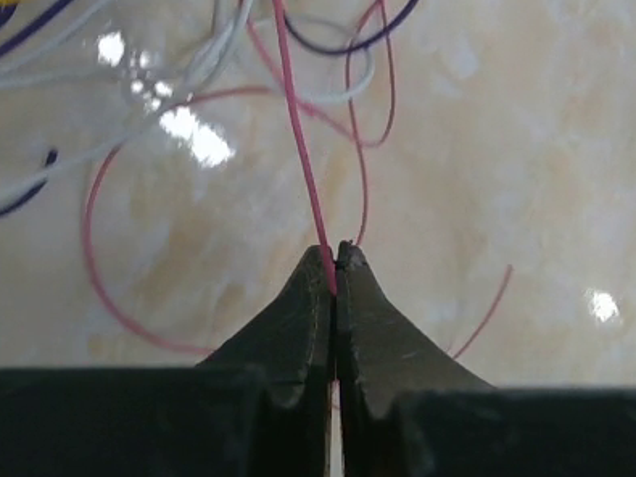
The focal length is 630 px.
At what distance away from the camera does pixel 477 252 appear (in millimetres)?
226

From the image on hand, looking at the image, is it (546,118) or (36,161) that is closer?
(36,161)

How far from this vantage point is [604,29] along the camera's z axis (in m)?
0.24

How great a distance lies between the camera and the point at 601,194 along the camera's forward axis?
25.6 cm

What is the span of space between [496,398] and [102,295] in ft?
0.47

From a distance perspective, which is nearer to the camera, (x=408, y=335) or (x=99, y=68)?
(x=408, y=335)

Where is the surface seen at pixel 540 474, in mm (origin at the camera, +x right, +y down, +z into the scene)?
(11, 11, 31)

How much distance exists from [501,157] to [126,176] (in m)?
0.13

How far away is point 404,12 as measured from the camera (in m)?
0.19

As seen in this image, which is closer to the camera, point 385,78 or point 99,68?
point 99,68

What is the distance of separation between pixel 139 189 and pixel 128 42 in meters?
0.04

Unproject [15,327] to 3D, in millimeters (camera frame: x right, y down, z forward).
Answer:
(-73, 21, 154)

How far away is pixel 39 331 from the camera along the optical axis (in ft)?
0.52

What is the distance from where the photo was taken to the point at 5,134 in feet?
0.48

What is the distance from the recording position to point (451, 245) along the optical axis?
219 mm

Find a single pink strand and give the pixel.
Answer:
[289,84]

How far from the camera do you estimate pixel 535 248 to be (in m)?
0.24

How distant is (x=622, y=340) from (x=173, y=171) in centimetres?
21.5
